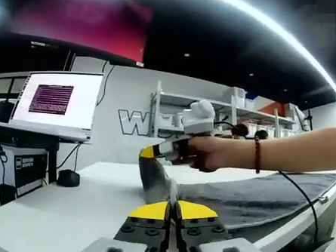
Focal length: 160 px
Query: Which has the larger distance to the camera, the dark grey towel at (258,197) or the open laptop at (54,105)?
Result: open laptop
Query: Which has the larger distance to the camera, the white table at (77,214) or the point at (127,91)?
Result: point at (127,91)
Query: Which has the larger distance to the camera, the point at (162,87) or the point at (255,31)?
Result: point at (162,87)
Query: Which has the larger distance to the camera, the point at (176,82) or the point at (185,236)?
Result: point at (176,82)
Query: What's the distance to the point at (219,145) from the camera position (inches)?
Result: 11.6
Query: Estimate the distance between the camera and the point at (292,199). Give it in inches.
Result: 8.8
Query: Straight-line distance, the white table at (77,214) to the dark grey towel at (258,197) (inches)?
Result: 13.1
